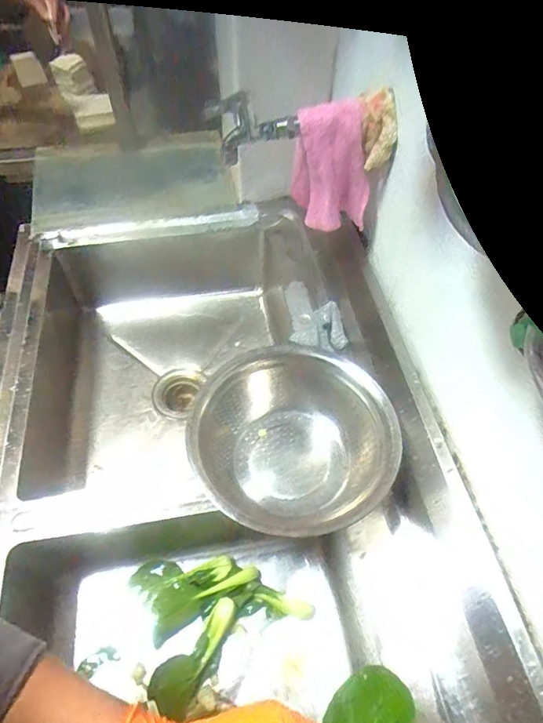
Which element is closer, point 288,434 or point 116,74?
point 288,434

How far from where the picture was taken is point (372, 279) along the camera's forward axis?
0.687 m

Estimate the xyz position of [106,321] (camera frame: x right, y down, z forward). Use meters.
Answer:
(-0.354, -0.087, 0.989)

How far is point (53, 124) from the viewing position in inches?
40.71

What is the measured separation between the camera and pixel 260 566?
0.725 m

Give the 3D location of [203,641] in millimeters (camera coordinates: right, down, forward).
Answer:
(-95, 393, 649)

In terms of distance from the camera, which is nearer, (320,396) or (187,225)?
(320,396)

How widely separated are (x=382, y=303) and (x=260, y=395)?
0.701 feet

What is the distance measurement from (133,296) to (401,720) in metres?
1.012

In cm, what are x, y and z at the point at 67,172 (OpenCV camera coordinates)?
(-43.7, -40.4, 98.8)

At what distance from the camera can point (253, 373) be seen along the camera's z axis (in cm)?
63.8

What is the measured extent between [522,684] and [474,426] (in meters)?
0.298

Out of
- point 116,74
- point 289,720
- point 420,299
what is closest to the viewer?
point 289,720

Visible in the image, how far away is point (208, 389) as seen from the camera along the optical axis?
59.5cm

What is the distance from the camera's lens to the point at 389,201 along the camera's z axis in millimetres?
644

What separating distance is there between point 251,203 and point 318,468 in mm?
599

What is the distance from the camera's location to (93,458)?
83.4 cm

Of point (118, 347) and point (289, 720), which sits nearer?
point (289, 720)

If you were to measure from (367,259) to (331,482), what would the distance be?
0.336 metres

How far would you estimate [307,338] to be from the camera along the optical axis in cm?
75.2

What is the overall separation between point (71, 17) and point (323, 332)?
794mm

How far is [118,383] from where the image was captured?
93.9cm

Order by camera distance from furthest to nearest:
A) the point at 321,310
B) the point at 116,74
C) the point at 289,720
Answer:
the point at 116,74 > the point at 321,310 > the point at 289,720
